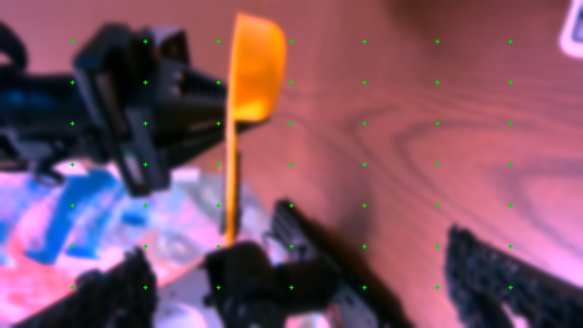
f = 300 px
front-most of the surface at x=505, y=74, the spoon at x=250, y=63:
the spoon at x=250, y=63
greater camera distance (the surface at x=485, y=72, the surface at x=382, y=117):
the surface at x=382, y=117
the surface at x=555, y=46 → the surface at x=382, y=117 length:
0.16 m
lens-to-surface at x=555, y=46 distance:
0.20 m
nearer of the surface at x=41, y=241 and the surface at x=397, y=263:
the surface at x=397, y=263
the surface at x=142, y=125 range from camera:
0.16 m
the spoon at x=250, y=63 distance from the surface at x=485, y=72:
0.19 m
